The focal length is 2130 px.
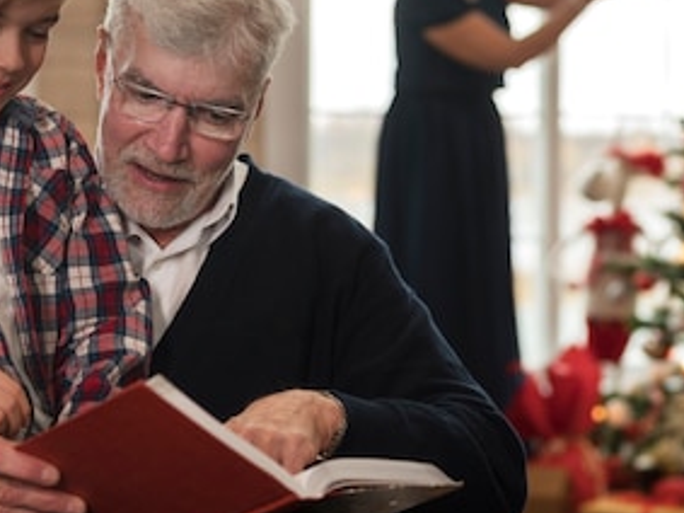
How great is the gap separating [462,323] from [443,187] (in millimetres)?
342

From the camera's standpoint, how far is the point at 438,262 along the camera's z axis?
17.4ft

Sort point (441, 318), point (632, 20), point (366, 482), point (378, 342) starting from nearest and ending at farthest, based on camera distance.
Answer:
point (366, 482) < point (378, 342) < point (441, 318) < point (632, 20)

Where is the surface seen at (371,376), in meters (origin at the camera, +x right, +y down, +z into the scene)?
(0.03, 0.13, 2.37)

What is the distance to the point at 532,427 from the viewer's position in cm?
542

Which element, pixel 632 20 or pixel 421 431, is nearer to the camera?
pixel 421 431

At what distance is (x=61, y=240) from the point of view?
227cm

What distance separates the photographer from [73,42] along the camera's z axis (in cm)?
562

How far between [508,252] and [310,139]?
0.90m

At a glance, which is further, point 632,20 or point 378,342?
point 632,20

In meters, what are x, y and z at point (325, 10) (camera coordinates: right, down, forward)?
(-0.05, -0.70, 6.08)

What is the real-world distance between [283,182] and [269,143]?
3366 millimetres

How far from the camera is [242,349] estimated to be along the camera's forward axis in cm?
235

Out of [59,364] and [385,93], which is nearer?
[59,364]

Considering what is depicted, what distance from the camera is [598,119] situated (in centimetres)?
643

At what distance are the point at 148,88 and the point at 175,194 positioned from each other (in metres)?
0.13

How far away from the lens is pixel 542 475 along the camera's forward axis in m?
5.26

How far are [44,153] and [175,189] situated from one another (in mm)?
145

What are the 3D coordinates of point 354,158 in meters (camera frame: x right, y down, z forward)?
(0.03, -0.28, 6.12)

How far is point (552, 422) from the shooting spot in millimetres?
5387

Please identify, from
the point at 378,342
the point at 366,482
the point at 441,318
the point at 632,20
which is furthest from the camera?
the point at 632,20

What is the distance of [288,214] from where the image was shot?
2.43 meters

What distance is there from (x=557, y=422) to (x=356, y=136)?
1.18 metres
